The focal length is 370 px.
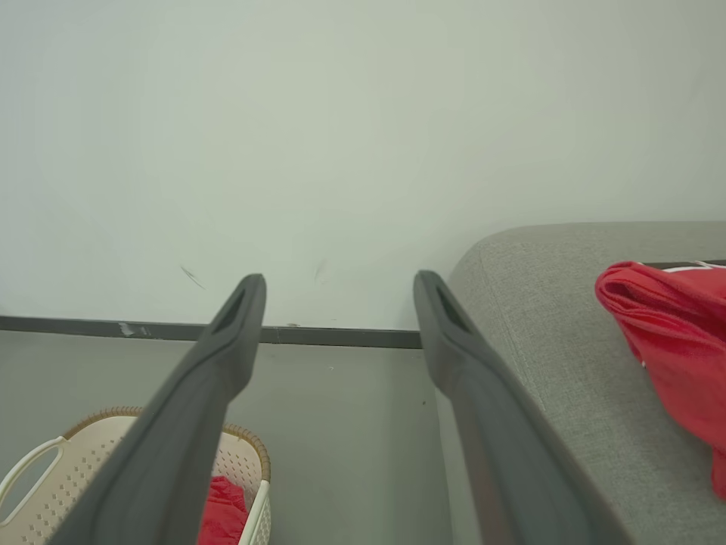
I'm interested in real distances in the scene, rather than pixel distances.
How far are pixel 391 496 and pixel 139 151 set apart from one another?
0.635 m

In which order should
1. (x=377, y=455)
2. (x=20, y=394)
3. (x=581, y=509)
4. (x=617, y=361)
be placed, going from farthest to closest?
(x=20, y=394), (x=377, y=455), (x=617, y=361), (x=581, y=509)

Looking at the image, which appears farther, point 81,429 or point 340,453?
point 340,453

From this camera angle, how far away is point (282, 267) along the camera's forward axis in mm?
658

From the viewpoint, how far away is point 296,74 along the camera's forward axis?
47.9cm

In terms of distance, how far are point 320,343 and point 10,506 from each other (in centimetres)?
55.8

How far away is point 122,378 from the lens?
0.695 m

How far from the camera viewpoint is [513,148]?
20.35 inches

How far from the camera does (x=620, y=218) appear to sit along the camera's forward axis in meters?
0.561

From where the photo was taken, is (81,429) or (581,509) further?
(81,429)

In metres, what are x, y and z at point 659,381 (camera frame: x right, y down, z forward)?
(0.159, 0.059, 0.215)

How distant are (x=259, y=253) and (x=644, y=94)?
569mm

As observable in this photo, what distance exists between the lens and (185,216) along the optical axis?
2.004 feet

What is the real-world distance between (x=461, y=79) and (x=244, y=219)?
37.4cm

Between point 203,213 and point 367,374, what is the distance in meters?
0.412

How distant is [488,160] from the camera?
0.529 m

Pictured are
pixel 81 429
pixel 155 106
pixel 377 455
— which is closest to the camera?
pixel 81 429

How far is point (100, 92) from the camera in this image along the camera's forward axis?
501mm

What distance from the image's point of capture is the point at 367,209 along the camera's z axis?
1.911ft

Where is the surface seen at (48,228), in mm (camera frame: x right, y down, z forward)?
(-597, -85, 643)

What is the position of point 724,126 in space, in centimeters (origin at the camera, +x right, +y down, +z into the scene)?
(43.8, -17.7, 48.3)

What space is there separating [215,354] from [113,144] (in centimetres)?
63.1
